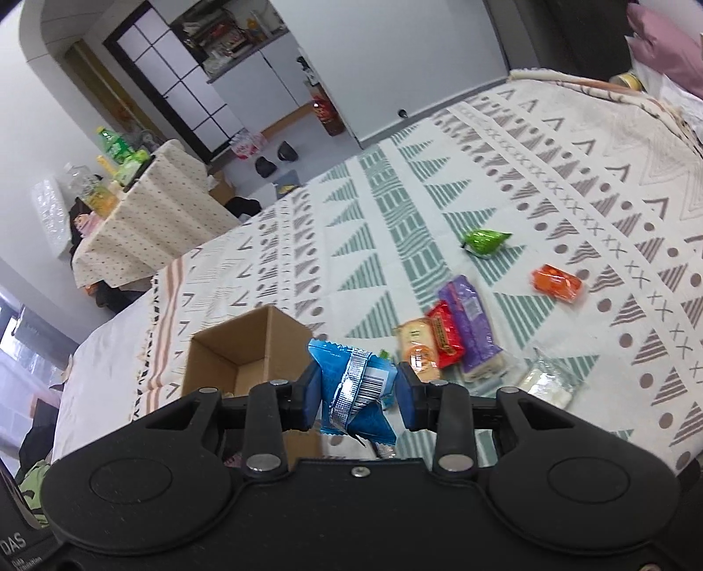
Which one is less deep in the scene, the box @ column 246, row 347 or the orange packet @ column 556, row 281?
Of the orange packet @ column 556, row 281 and the box @ column 246, row 347, the one nearer the lens is the orange packet.
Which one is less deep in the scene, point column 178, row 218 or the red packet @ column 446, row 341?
Of the red packet @ column 446, row 341 and point column 178, row 218, the one nearer the lens is the red packet @ column 446, row 341.
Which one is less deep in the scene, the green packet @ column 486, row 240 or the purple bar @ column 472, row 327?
Of the purple bar @ column 472, row 327 and the green packet @ column 486, row 240, the one nearer the lens is the purple bar.
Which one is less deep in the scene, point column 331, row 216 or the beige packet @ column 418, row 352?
Of the beige packet @ column 418, row 352 and point column 331, row 216, the one nearer the lens is the beige packet @ column 418, row 352.
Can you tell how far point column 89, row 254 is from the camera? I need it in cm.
The camera sees point column 89, row 254 at a depth of 75.7 centimeters.
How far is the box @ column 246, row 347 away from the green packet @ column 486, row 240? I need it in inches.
The Euclidean distance from the box @ column 246, row 347 to the green packet @ column 486, row 240 measures 13.4 inches.
